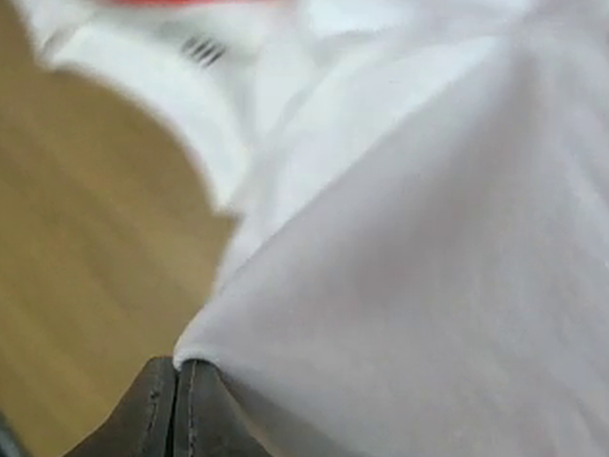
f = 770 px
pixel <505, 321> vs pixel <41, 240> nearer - pixel <505, 321>
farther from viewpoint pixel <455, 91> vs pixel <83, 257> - pixel <83, 257>
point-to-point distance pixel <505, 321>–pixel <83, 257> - 23.3 cm
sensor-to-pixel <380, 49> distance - 32.1 cm
